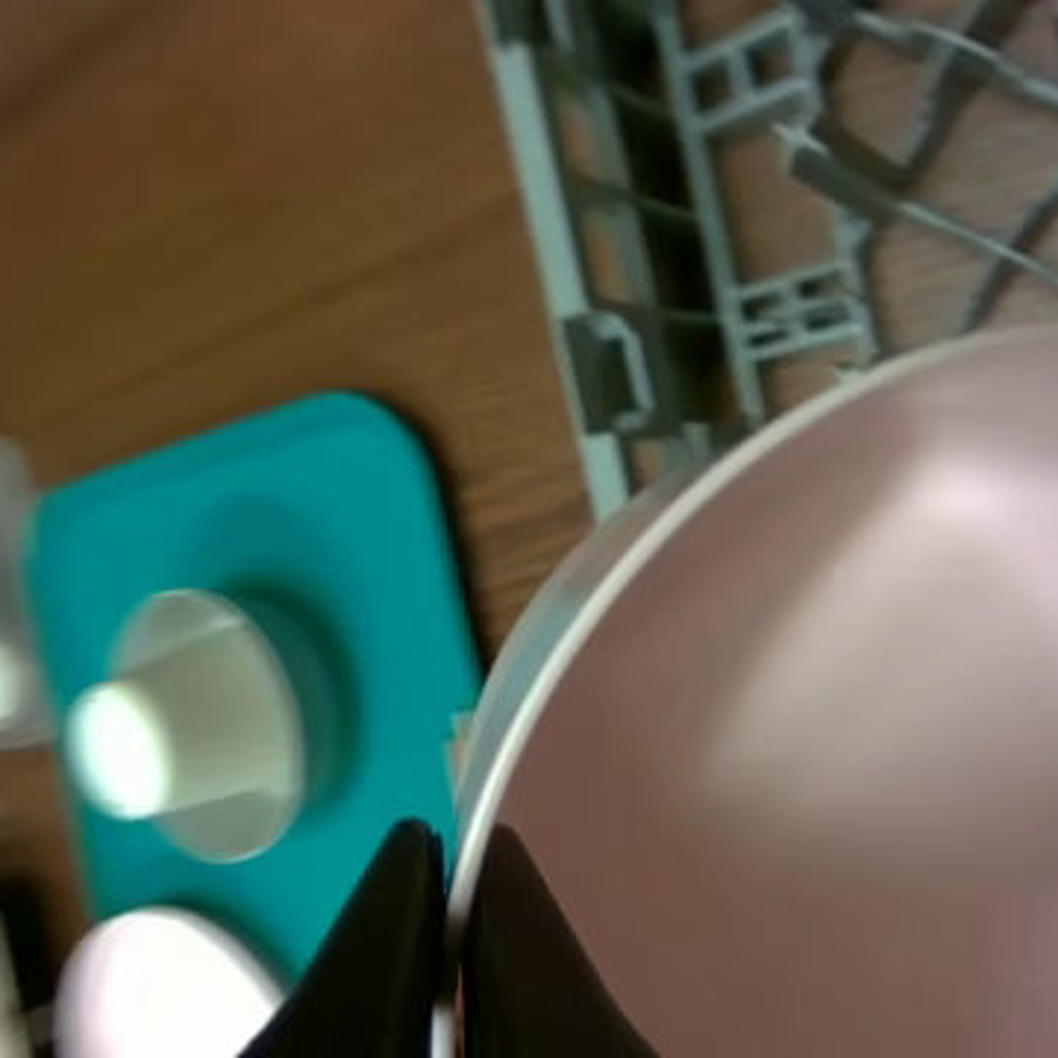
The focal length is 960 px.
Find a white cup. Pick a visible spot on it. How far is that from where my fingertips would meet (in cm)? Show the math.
Where the fingertips would meet: at (448, 875), depth ≈ 9.5 cm
White cup: at (186, 724), depth ≈ 37.0 cm
Ahead = object depth − fingertip depth = 37.0 − 9.5 = 27.5 cm
Right of the fingertips ≈ -10.2 cm
Down from the fingertips ≈ 4.3 cm
Distance = √(ahead² + right² + down²) = √(27.5² + (-10.2)² + 4.3²) = 29.6 cm
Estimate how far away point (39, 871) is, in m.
0.605
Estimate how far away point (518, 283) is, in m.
0.348
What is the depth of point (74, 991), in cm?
52.6
